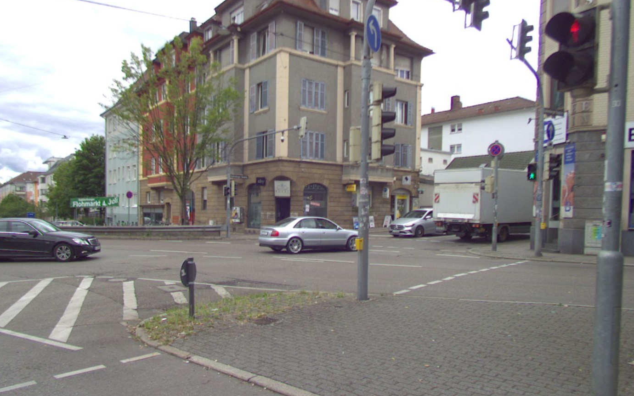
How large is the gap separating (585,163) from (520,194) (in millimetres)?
7452

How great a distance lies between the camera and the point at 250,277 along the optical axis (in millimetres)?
11520

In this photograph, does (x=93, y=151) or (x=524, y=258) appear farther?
(x=93, y=151)

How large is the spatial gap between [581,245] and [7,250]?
752 inches

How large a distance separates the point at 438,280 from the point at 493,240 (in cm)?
1361

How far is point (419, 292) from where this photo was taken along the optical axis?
29.7 ft

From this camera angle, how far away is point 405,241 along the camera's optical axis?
24231 millimetres

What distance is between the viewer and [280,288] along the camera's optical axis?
1015cm

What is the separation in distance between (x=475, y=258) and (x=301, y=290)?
8.41 m

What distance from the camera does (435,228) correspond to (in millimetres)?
23407

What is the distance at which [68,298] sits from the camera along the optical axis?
855 centimetres

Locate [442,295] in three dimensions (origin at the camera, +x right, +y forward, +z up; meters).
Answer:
(2.30, 8.70, -1.76)

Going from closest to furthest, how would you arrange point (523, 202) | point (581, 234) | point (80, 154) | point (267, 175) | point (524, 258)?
1. point (524, 258)
2. point (581, 234)
3. point (523, 202)
4. point (267, 175)
5. point (80, 154)

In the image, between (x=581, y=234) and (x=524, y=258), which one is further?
(x=581, y=234)

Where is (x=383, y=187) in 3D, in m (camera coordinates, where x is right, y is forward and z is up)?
(4.78, 34.16, 0.71)

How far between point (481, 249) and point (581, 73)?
682 inches

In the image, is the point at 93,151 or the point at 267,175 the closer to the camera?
the point at 267,175

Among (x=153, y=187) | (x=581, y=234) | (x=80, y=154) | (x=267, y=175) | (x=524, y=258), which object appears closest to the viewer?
(x=524, y=258)

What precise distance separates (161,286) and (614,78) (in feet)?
30.3

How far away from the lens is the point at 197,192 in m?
37.8

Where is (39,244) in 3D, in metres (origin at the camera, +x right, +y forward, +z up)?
(-9.04, 14.03, -1.46)

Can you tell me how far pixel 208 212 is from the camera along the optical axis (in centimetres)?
3614

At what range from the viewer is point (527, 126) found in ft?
184
